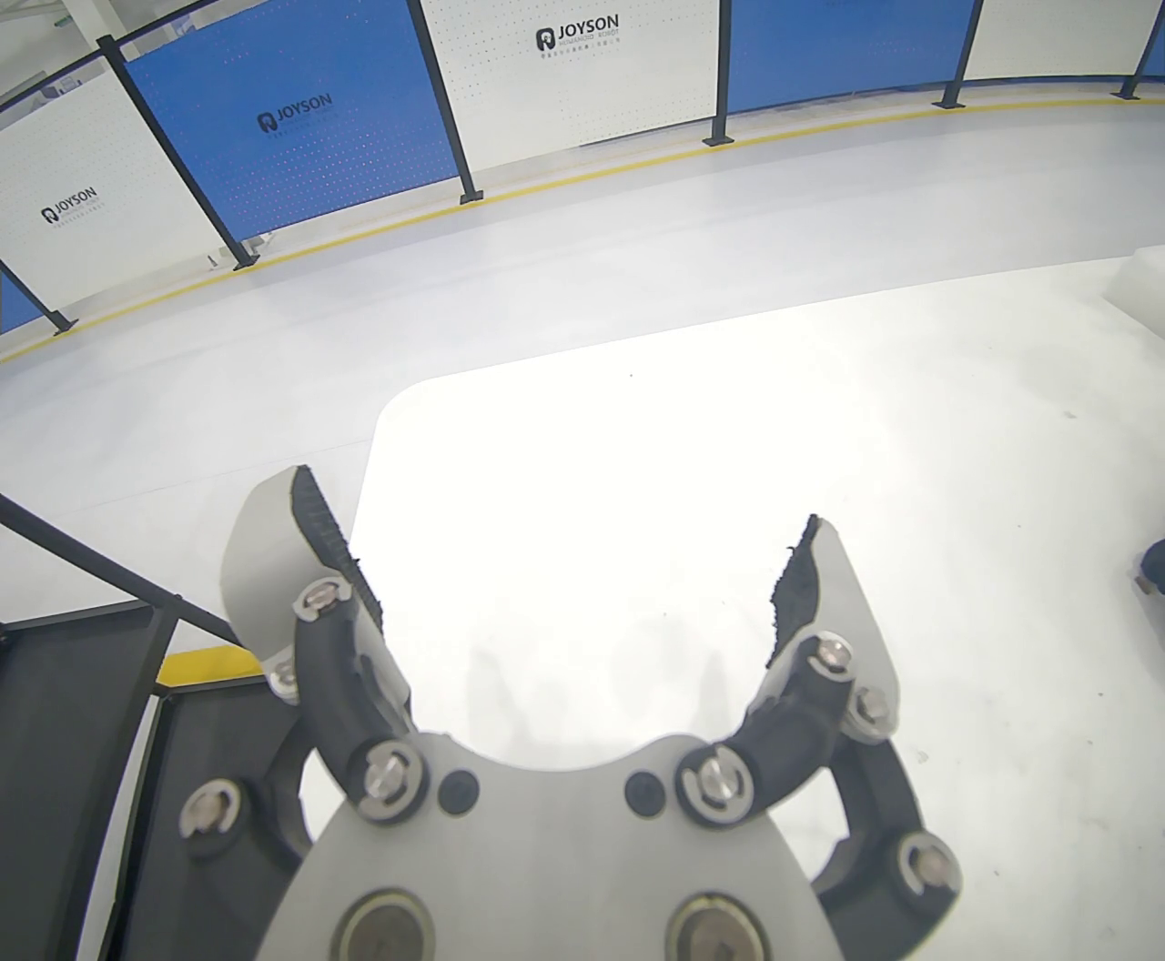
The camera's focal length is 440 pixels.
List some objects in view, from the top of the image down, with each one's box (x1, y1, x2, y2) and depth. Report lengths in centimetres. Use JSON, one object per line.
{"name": "blue partition panel", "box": [128, 0, 456, 238], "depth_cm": 208.4}
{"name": "blue partition panel", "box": [728, 0, 973, 112], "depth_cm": 205.3}
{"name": "white partition panel", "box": [423, 0, 719, 169], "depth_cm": 204.5}
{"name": "black object", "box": [703, 0, 734, 147], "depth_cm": 230.8}
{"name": "black object", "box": [934, 0, 983, 109], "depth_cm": 228.1}
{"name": "black object", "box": [407, 0, 483, 205], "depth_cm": 240.5}
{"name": "black object", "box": [813, 738, 958, 961], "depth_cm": 5.2}
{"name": "black object", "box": [438, 770, 480, 816], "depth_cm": 5.7}
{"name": "black object", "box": [624, 771, 665, 819], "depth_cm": 5.7}

